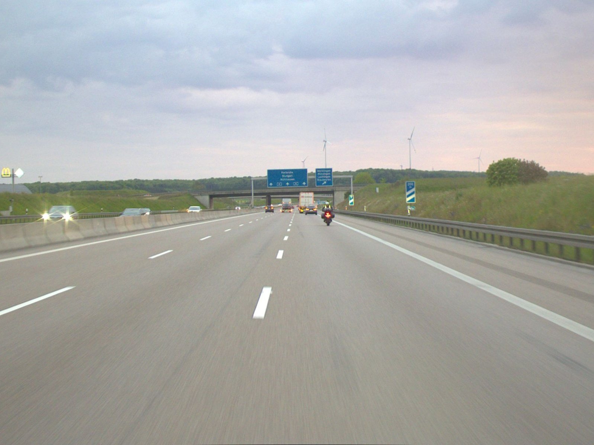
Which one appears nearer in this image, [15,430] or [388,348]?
[15,430]

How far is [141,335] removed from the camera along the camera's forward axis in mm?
14010

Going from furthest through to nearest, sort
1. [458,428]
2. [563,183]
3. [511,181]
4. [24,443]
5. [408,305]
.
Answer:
[511,181], [563,183], [408,305], [458,428], [24,443]

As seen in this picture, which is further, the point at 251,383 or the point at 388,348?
the point at 388,348

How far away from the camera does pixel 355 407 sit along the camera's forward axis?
932cm

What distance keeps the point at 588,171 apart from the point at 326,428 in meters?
47.3

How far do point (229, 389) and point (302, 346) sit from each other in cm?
305

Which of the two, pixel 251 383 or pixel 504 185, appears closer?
pixel 251 383

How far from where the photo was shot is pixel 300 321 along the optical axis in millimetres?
15640

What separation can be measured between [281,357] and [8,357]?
2624mm

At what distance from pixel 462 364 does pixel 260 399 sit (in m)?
2.77

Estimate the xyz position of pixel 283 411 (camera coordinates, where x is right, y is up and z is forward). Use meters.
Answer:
(-0.10, -1.33, 9.04)

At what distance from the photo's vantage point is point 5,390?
10060mm

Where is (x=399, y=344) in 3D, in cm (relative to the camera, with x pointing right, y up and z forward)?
(107, -126, 1327)

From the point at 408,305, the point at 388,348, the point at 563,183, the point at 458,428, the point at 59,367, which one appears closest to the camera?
the point at 458,428

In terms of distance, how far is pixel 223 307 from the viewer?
17795 millimetres

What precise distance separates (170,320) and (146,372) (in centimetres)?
476

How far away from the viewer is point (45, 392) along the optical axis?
9871 mm

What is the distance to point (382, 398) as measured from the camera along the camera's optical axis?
9675mm

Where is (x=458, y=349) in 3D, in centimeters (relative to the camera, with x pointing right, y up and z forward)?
(163, -127, 1281)

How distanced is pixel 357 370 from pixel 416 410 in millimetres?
2141

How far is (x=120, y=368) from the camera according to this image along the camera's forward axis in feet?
37.1

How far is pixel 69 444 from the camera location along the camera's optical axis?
781cm
